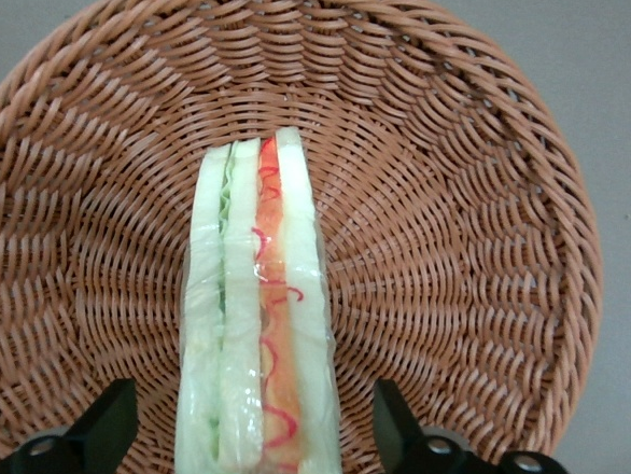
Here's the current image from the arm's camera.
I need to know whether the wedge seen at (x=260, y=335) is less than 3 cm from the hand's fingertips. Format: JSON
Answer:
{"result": false}
